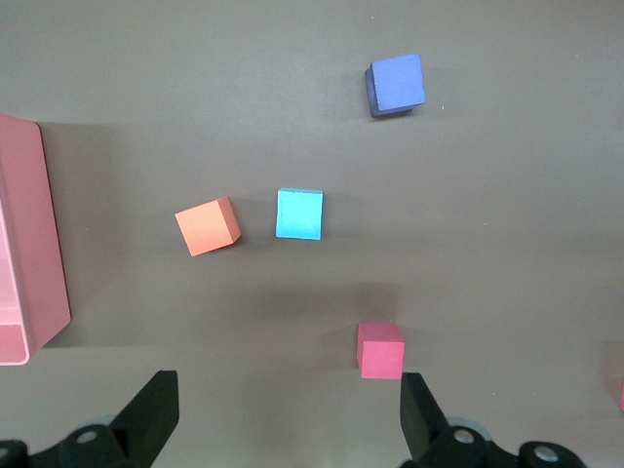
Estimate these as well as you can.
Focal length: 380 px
Depth to the blue block at (299, 207), please. I need it in inches.
=> It's 19.2 in away.
Ignore everything else; how wide is the blue block at (299, 207) in inches?
=> Maybe 2.2 in.
